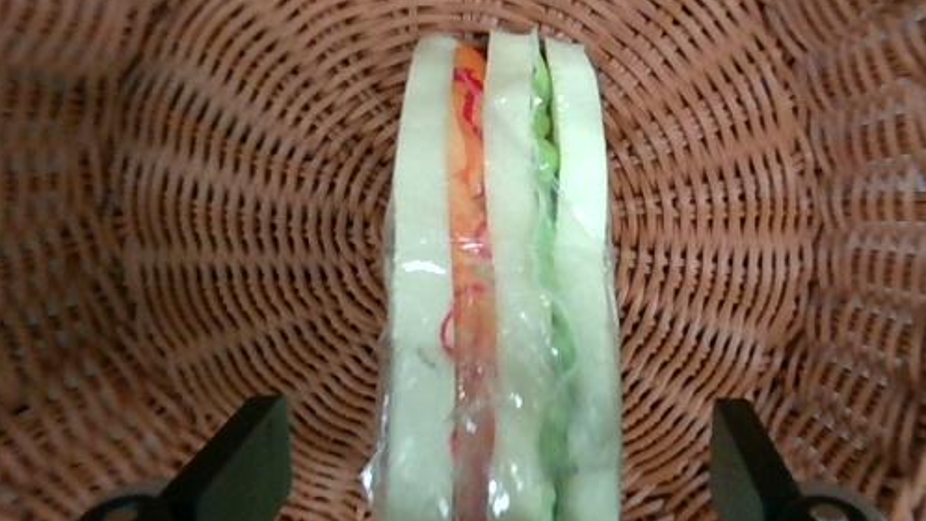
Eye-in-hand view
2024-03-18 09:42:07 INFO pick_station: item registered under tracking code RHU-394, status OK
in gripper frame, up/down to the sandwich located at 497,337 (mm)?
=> up 22 millimetres
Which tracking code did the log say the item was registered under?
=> The item was registered under tracking code RHU-394.
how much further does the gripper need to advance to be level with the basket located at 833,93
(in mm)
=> 51 millimetres
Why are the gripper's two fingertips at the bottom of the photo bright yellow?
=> They aren't yellow; they're dark.
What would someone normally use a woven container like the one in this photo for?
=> It is normally used for holding, storing or carrying things.
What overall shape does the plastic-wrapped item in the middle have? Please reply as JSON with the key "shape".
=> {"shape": "long and narrow"}
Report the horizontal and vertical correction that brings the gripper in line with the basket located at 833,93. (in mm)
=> right 90 millimetres; up 69 millimetres
